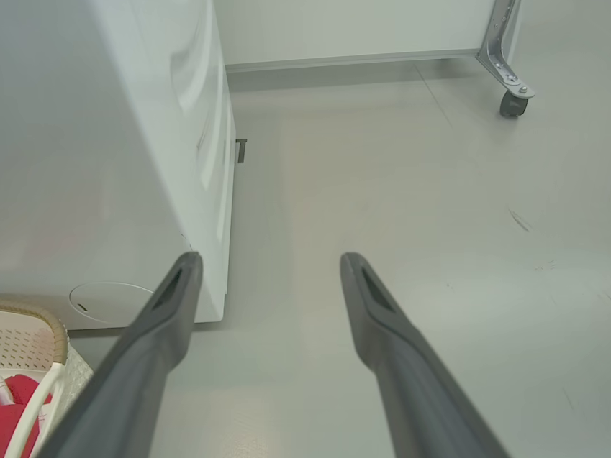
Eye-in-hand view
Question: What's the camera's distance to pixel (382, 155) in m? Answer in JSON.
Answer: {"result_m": 0.709}

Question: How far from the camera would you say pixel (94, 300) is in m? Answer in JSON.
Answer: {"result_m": 0.353}

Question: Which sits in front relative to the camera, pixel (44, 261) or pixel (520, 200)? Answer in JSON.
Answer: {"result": "pixel (44, 261)"}

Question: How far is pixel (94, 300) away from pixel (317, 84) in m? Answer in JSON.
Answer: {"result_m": 0.755}

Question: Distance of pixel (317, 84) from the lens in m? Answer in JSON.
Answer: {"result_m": 0.914}

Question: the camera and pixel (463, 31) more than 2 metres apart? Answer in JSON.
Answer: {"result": false}

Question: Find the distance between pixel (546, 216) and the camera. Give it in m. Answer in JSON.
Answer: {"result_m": 0.592}

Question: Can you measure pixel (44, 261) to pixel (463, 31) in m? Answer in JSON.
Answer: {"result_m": 0.888}

